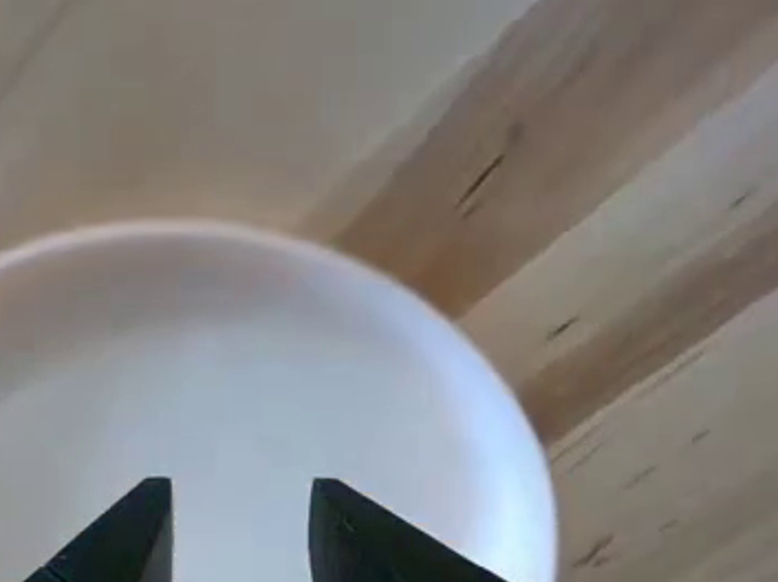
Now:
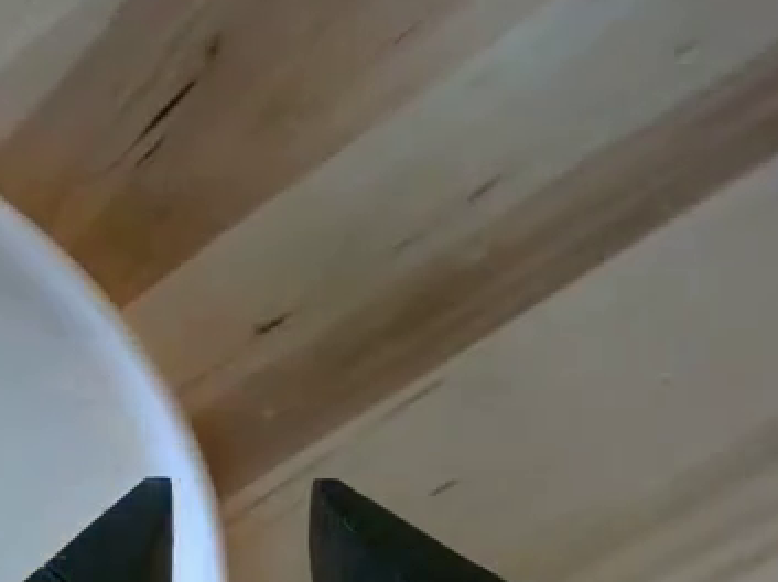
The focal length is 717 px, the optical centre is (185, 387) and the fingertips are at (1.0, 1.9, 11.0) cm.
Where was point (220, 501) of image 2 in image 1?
[545, 450]
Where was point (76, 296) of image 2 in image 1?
[412, 318]
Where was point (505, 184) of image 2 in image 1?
[754, 195]
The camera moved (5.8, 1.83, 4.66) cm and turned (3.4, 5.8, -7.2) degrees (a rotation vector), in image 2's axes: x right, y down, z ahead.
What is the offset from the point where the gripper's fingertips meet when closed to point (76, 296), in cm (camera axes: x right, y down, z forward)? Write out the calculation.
Same point in image 1: (412, 318)
Lens distortion: small
Corrected for the turn = (412, 318) rotated by (-3.4, -5.8, 7.2) degrees = (338, 386)
Disparity in x = 338 - 76 = 262 px
Pixels from centre = 338 - 185 = 153 px
Depth = (focal length · move right - pixels from centre · move ahead) / disparity = (717 · 5.8 - 153 · 4.66) / 262 = (4158.6 - 712.98) / 262 = 3445.62 / 262 = 13.2 cm
Right of the camera = (x - centre x) · depth / focal length = (76 - 185) · 13.2 / 717 = -2.0 cm
Down from the camera = (y - centre y) · depth / focal length = (296 - 387) · 13.2 / 717 = -1.7 cm
Offset = (right, down, depth) - fingertips = (-2.0, -1.7, 13.2) - (1.0, 1.9, 11.0) = (-3.0, -3.6, 2.2) cm
If I closed now, would that point be between the fingertips? no
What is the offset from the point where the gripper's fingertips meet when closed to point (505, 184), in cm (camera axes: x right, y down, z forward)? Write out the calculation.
Same point in image 1: (754, 195)
Lens distortion: small
Corrected for the turn = (754, 195) rotated by (-3.4, -5.8, 7.2) degrees = (654, 314)
Disparity in x = 654 - 505 = 149 px
Pixels from centre = 654 - 185 = 469 px
Depth = (focal length · move right - pixels from centre · move ahead) / disparity = (717 · 5.8 - 469 · 4.66) / 149 = (4158.6 - 2185.54) / 149 = 1973.06 / 149 = 13.2 cm
Right of the camera = (x - centre x) · depth / focal length = (505 - 185) · 13.2 / 717 = 5.9 cm
Down from the camera = (y - centre y) · depth / focal length = (184 - 387) · 13.2 / 717 = -3.7 cm
Offset = (right, down, depth) - fingertips = (5.9, -3.7, 13.2) - (1.0, 1.9, 11.0) = (4.9, -5.6, 2.2) cm
If I closed now, would that point be between the fingertips? no
